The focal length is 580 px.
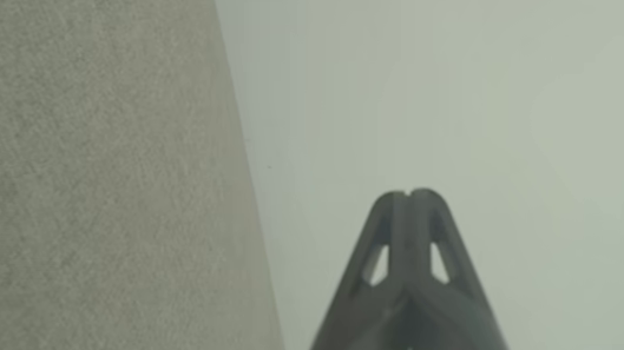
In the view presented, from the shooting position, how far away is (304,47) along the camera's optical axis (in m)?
0.604

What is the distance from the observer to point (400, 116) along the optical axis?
62.9 cm

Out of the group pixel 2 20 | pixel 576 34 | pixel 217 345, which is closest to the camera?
pixel 2 20

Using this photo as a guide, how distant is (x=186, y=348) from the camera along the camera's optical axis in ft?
1.073

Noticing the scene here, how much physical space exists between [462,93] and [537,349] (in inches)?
17.16

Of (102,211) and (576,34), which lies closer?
(102,211)

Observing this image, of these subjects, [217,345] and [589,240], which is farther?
[589,240]

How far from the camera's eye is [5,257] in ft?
0.672

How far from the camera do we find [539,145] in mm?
618

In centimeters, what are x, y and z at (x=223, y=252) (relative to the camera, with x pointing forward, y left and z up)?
(37.8, 5.4, -4.9)

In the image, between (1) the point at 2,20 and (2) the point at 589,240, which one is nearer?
(1) the point at 2,20

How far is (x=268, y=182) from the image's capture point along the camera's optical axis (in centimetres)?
70.9

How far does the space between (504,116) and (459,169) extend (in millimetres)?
85

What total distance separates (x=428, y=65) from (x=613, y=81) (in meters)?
0.198

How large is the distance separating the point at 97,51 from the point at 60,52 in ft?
0.071

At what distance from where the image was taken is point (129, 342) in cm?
27.3

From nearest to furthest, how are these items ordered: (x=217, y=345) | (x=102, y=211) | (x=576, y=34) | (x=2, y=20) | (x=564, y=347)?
(x=2, y=20) → (x=102, y=211) → (x=217, y=345) → (x=576, y=34) → (x=564, y=347)

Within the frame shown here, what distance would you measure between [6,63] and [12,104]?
0.043 ft

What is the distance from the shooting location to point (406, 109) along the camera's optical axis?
0.623 m

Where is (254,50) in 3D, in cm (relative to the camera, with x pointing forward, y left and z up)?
(61.6, 5.9, 12.9)

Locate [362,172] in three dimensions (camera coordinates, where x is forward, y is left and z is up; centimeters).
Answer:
(68.0, -5.9, 0.3)

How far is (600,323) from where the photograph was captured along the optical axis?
75.2cm

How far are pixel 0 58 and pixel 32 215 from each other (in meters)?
0.053
